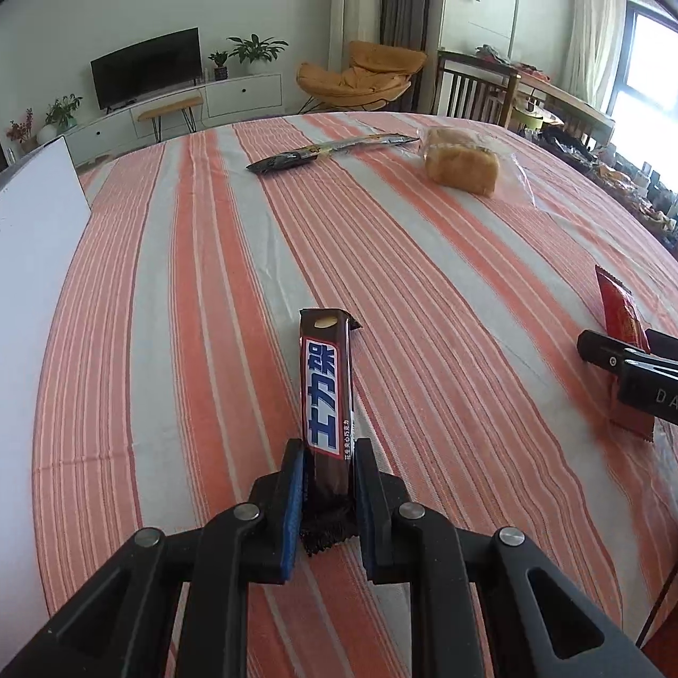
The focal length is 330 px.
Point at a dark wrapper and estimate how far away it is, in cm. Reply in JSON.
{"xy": [324, 329], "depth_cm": 13.3}
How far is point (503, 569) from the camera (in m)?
0.053
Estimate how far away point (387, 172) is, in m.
0.278
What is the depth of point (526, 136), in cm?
60.8
